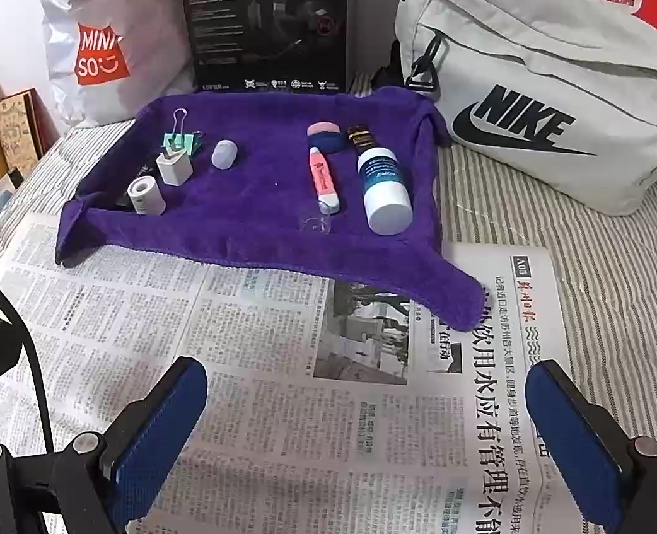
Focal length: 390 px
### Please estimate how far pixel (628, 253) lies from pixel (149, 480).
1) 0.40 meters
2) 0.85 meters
1)

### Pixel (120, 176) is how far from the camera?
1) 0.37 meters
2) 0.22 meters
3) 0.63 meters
1)

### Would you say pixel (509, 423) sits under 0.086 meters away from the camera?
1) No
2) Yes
1)

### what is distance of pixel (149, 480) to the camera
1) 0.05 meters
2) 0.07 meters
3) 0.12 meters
2)

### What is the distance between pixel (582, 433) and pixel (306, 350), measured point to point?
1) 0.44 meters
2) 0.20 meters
2)

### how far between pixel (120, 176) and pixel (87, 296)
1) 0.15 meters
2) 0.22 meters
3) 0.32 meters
1)

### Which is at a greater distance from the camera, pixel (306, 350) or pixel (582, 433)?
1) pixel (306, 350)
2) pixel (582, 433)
1)

